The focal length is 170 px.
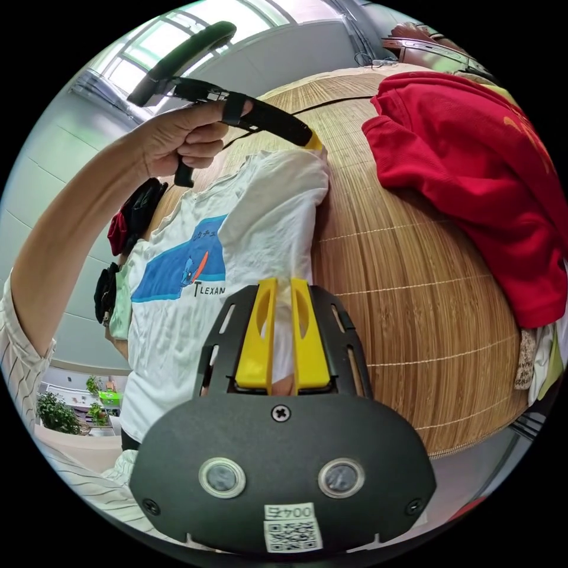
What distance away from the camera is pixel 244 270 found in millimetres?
247

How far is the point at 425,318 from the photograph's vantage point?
0.457ft

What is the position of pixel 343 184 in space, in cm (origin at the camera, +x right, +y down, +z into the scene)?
(10.7, -17.3, 23.8)

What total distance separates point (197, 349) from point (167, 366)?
13.3 cm

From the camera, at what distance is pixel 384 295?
0.170 m

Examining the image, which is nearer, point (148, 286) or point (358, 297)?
point (358, 297)

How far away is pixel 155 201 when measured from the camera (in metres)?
0.743

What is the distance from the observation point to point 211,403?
4.7 cm

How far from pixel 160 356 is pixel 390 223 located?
1.748 ft

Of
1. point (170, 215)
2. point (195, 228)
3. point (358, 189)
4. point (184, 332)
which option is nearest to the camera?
point (358, 189)

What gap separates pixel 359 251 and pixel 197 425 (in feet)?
0.740

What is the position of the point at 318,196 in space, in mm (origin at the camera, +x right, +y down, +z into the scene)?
(55, -132, 217)

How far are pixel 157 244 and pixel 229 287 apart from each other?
19.29 inches

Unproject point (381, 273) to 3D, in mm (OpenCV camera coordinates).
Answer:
(122, -17, 178)

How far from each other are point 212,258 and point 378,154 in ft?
1.157

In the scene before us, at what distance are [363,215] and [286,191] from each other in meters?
0.118

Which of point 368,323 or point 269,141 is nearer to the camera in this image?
point 368,323

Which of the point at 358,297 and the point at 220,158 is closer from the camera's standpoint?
the point at 358,297

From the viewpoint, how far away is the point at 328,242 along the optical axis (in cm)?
22.3

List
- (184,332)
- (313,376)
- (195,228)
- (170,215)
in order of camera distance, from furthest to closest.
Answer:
1. (170,215)
2. (195,228)
3. (184,332)
4. (313,376)

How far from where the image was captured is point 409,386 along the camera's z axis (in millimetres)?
126

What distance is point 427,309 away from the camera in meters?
0.141

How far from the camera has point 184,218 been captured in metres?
0.456
